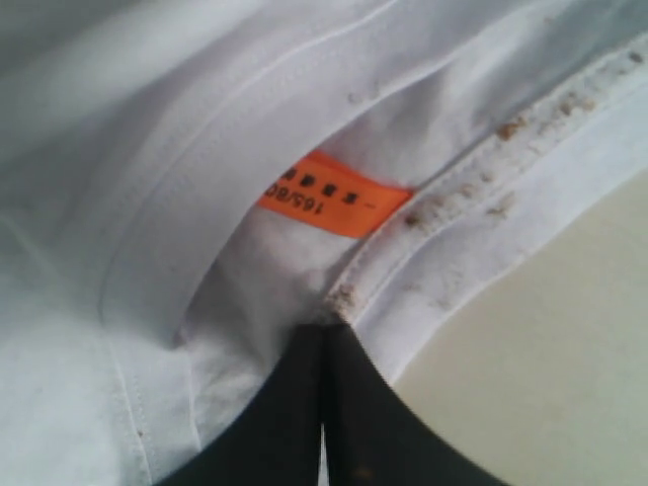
Operator: Depth to the point at x=524, y=311, please.
A) 0.106 m
B) 0.027 m
C) 0.053 m
D) 0.013 m
Robot: A
Operator: Is the camera more than 0.19 m away from the shirt at x=466, y=237?
A) Yes
B) No
Robot: B
Operator: So how far away from us is the orange label at x=334, y=197 in this picture?
A) 0.106 m
B) 0.068 m
C) 0.043 m
D) 0.028 m
Robot: A
Operator: Estimate depth: the point at x=274, y=165.
A) 0.177 m
B) 0.103 m
C) 0.060 m
Robot: B
Operator: how far between the orange label at x=334, y=197 and the shirt at x=466, y=237
A) 0.013 m
B) 0.019 m
C) 0.029 m
D) 0.044 m
Robot: C
Operator: Give me the range from the camera to the point at x=356, y=289.
A) 0.065 m
B) 0.111 m
C) 0.189 m
Robot: B
Operator: Estimate the camera's range to the point at x=337, y=359.
A) 0.097 m
B) 0.067 m
Robot: A
Operator: what's the real distance the point at x=524, y=311 to the point at x=274, y=165
A) 0.029 m
B) 0.126 m
C) 0.061 m
Robot: C
